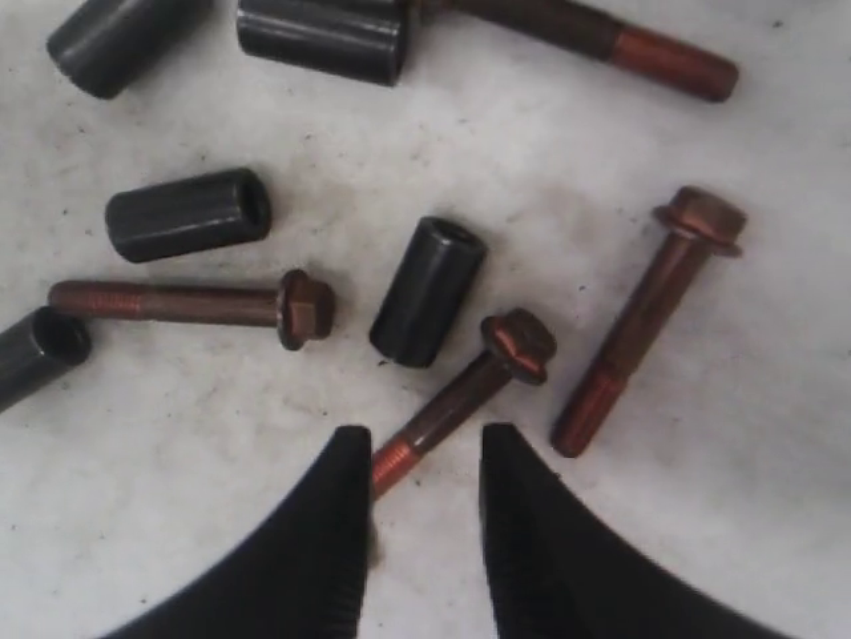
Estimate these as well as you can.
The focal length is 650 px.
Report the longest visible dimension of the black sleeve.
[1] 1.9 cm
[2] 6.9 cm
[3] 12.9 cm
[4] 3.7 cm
[4] 3.7 cm
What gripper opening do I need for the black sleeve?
1.7 cm
